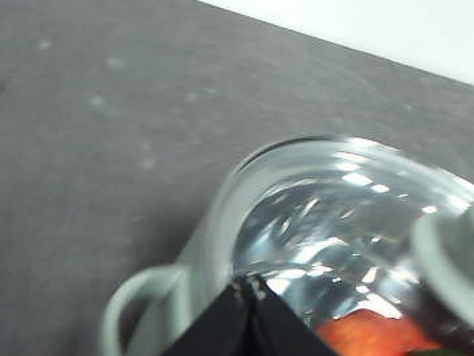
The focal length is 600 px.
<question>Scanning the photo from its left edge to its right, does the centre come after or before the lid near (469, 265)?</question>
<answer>Before.</answer>
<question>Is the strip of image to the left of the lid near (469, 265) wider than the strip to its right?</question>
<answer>Yes.</answer>
